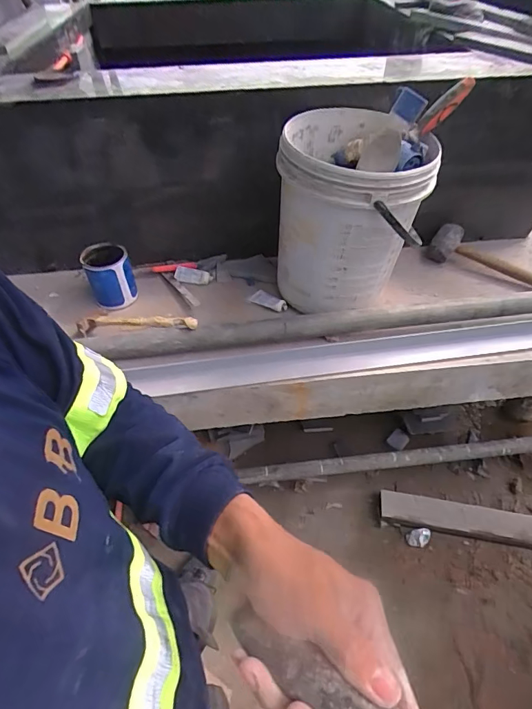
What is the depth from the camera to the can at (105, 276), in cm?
104.0
